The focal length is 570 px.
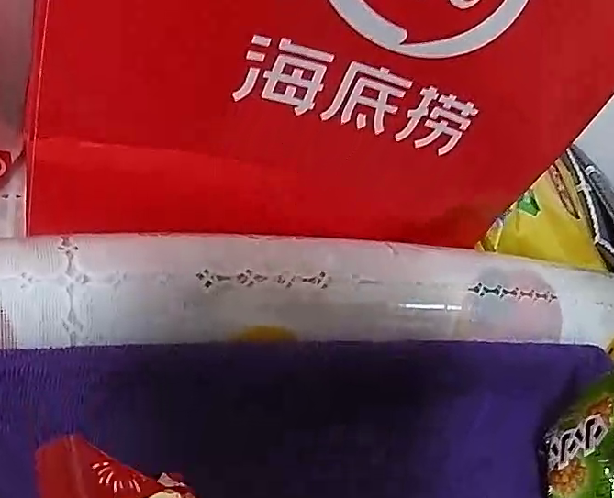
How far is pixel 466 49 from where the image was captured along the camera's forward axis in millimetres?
194

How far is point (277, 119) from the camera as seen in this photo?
0.200 m

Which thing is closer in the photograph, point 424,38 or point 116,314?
point 116,314

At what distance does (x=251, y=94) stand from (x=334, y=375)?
0.099 m

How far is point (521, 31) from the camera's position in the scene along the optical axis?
19.2 centimetres

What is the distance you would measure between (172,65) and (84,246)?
6.5cm

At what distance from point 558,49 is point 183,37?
0.143m

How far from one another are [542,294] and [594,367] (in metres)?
0.051

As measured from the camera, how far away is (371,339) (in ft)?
0.643

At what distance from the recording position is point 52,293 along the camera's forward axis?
14.4 centimetres

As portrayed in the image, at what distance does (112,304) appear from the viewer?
152 millimetres

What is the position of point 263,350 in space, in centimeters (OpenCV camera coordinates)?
(-1.3, 3.2, 17.3)

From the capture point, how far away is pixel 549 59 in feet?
0.670

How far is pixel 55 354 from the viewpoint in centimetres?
13.8

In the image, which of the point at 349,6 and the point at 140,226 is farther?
the point at 140,226

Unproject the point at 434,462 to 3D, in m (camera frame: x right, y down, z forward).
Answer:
(0.054, 0.079, 0.208)

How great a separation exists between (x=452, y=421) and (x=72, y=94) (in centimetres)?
18.9

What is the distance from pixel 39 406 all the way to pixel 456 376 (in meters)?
0.159

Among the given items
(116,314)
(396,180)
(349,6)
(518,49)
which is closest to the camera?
(116,314)

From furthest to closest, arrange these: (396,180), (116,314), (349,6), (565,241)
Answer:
1. (565,241)
2. (396,180)
3. (349,6)
4. (116,314)

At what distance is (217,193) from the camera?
216 mm

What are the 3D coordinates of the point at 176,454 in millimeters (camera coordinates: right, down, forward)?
(-38, 62, 158)

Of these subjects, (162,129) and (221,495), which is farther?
(162,129)
